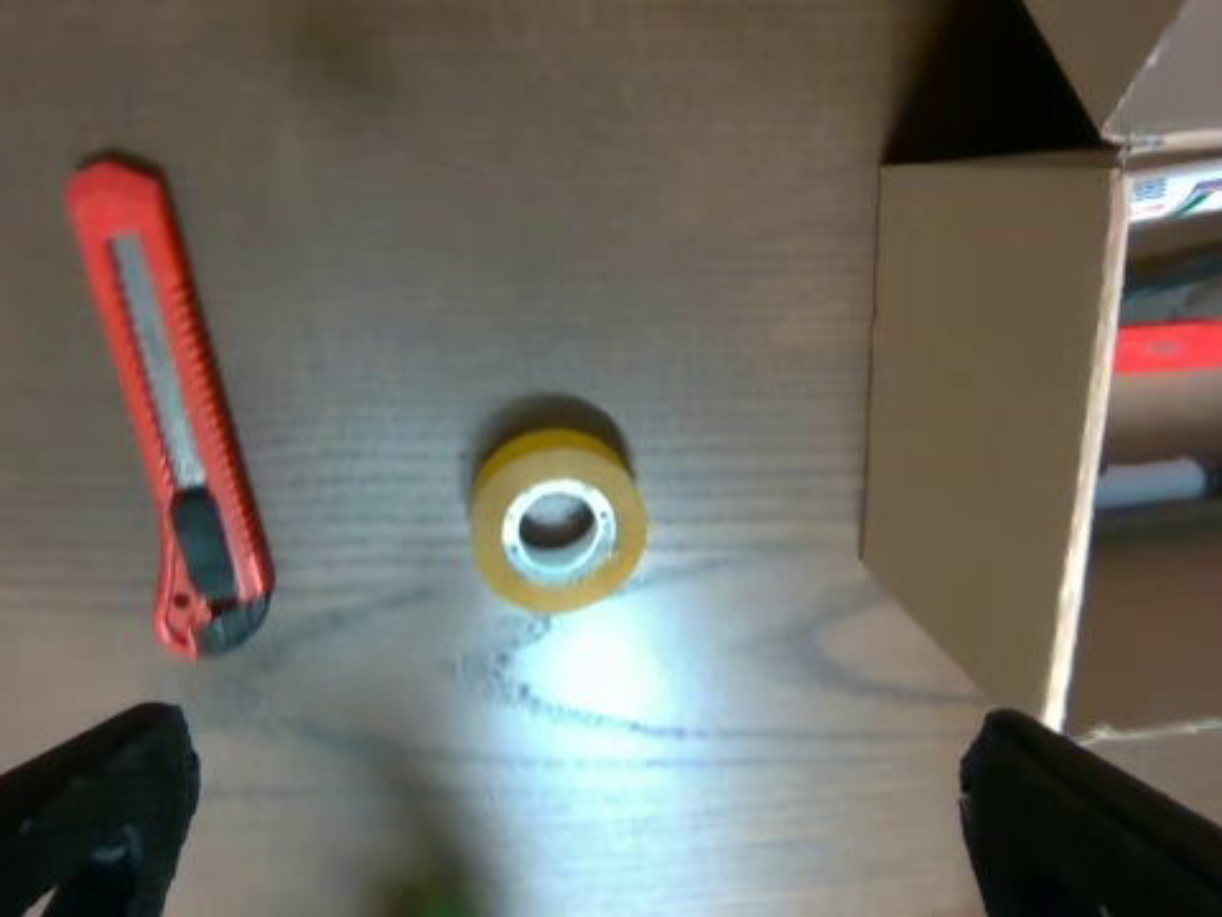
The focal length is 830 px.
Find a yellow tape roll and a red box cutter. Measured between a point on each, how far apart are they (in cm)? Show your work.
Yellow tape roll: at (553, 520), depth ≈ 27.0 cm
Red box cutter: at (169, 472), depth ≈ 24.3 cm
Gap in the image plane ≈ 11.4 cm
Depth gap = 27.0 - 24.3 = 2.7 cm
Distance = sqrt(gap in the image plane^2 + depth gap^2) = sqrt(11.4^2 + 2.7^2) = 11.7 cm
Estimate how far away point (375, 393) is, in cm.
25.1
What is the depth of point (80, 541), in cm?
25.5
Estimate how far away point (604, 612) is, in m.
0.285
